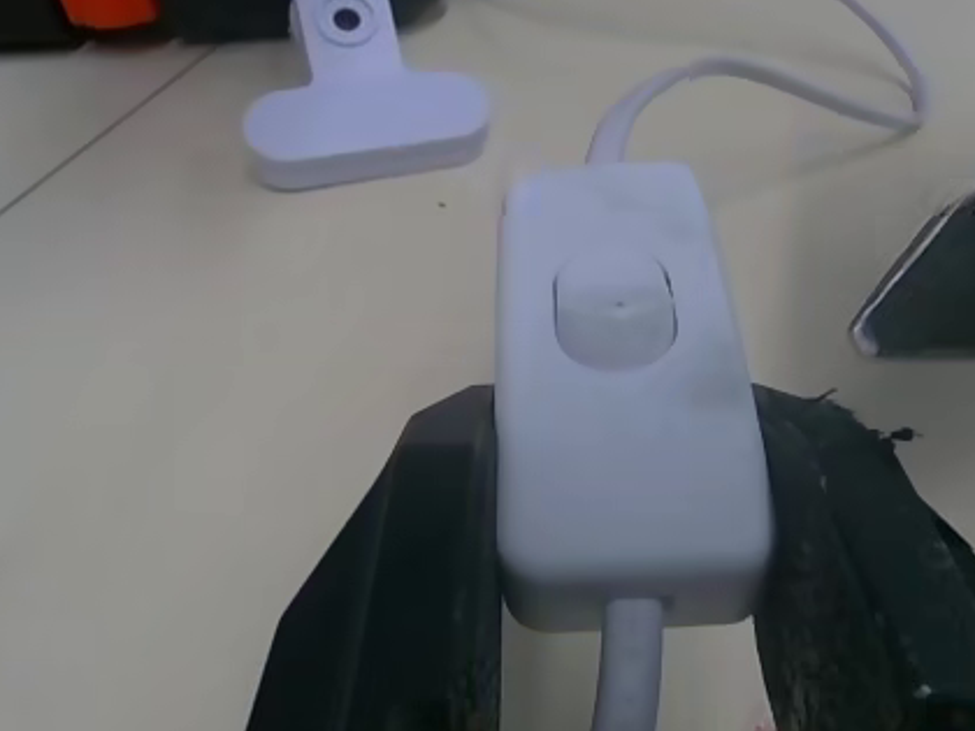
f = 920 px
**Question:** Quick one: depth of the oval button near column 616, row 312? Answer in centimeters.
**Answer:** 8.7

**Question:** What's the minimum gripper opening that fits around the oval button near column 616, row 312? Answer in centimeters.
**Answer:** 1.1

